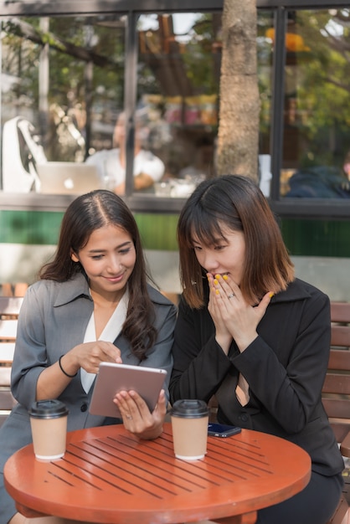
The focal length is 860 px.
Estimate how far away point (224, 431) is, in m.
2.65
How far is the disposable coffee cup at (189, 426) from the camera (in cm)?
233.0
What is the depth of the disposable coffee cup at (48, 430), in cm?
234.8
